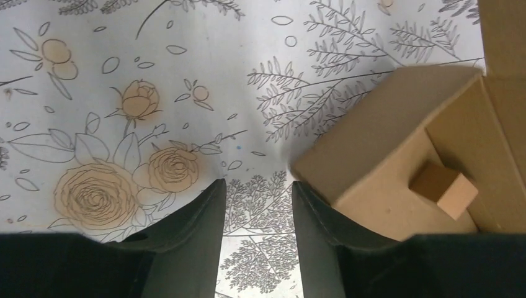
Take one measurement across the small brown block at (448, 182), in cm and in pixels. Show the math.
Real size ≈ 2.3 cm
Opposite edges: (434, 202), (456, 171)
Apparent size = √((456 - 434)² + (202 - 171)²) = 38 px
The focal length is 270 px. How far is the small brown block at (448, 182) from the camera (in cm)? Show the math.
Distance = focal length · real size / apparent size = 270 · 2.3 / 38 = 16.3 cm
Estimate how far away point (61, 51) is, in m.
0.117
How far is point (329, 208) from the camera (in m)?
0.102
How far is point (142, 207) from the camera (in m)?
0.146
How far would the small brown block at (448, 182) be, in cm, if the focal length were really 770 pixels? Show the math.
Distance = focal length · real size / apparent size = 770 · 2.3 / 38 = 46.6 cm
